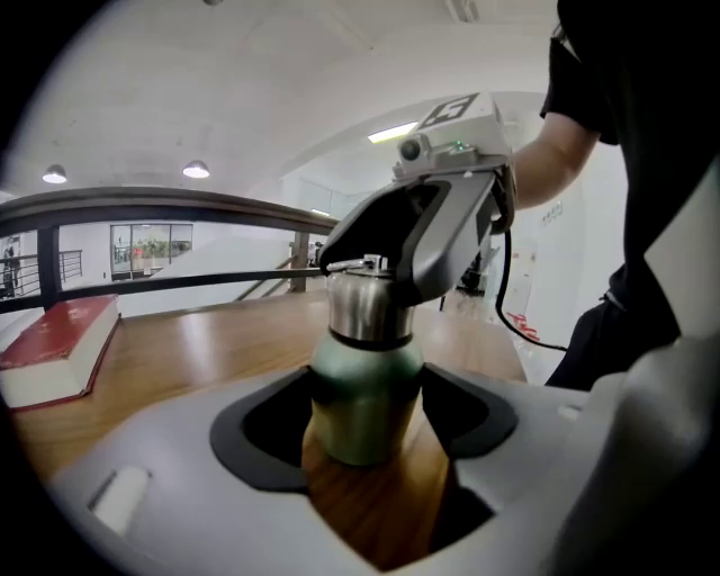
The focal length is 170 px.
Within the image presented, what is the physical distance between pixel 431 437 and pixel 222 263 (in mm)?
2169

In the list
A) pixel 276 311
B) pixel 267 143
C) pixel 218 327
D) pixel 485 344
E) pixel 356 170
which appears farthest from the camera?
pixel 356 170

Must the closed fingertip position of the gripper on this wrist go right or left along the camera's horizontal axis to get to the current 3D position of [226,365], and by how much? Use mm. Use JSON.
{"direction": "left", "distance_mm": 175}

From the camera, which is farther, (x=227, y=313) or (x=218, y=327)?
(x=227, y=313)

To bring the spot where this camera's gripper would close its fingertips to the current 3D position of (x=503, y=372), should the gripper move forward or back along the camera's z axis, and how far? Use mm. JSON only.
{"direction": "forward", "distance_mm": 80}

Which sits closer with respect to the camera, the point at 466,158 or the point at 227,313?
the point at 466,158

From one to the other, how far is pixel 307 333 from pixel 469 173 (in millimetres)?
300

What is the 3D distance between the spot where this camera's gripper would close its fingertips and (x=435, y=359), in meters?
0.171

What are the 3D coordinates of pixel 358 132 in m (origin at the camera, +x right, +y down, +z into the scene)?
(-0.046, -1.556, 1.355)

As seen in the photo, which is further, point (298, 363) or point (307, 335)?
point (307, 335)

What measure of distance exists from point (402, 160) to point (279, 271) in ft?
1.833

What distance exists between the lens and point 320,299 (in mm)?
508

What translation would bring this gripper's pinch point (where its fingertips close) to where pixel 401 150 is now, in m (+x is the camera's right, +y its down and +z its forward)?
(0.023, -0.163, 0.003)

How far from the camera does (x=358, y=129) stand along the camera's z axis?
1327 mm

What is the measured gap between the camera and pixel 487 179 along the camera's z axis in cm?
7.4

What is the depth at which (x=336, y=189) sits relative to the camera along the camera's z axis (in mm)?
3745

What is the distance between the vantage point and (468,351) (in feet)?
0.840

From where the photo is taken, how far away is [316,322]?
13.21 inches

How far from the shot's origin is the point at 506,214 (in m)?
0.093

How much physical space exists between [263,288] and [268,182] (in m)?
2.173

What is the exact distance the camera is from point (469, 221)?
63mm

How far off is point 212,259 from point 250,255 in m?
0.432

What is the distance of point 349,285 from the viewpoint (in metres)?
0.076

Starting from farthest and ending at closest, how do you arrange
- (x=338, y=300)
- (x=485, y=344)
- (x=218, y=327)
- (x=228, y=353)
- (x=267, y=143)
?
1. (x=267, y=143)
2. (x=485, y=344)
3. (x=218, y=327)
4. (x=228, y=353)
5. (x=338, y=300)

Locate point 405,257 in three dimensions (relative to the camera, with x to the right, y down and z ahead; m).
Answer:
(0.017, -0.011, 0.064)

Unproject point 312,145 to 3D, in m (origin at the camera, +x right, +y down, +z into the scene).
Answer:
(-0.618, -1.715, 1.664)

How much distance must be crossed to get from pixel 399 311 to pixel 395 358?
1.14 inches
